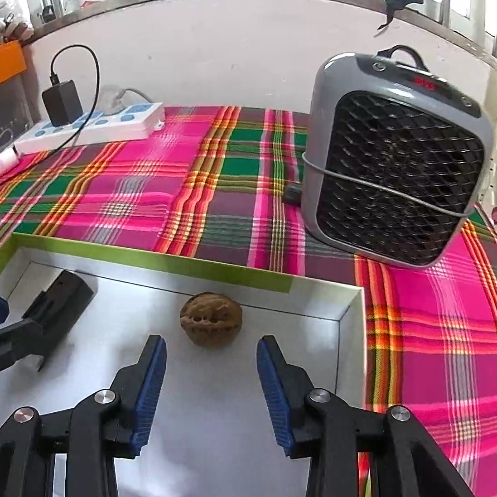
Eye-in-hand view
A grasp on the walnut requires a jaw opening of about 3 cm.
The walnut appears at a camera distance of 13 cm.
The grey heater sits 11 cm from the camera.
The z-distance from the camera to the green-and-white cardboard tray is 10 cm.
